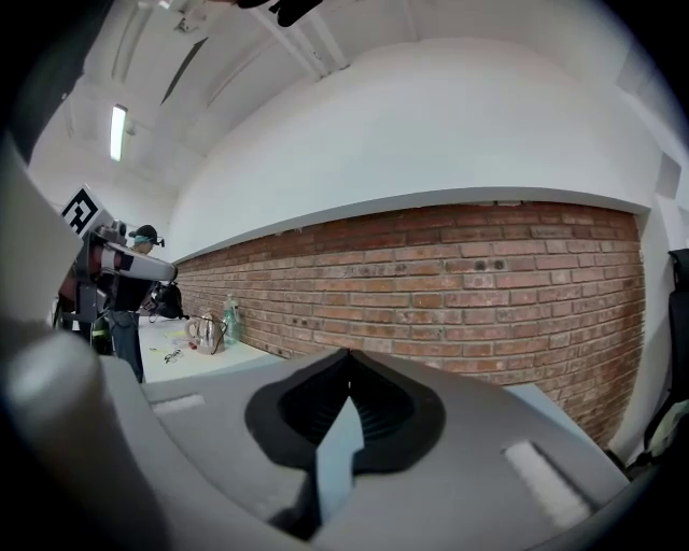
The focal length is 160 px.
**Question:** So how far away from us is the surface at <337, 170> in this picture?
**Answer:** The surface at <337, 170> sits about 58.7 cm away.

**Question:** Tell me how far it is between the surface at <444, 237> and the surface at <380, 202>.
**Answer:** Roughly 25.8 cm in a straight line.

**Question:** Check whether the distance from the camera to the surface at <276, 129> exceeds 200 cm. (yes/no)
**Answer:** no

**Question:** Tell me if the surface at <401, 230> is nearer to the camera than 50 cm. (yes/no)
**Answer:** no

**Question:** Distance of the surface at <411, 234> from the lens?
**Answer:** Its depth is about 57.7 cm.

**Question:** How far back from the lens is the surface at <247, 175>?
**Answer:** The camera is 89.2 cm from the surface at <247, 175>.

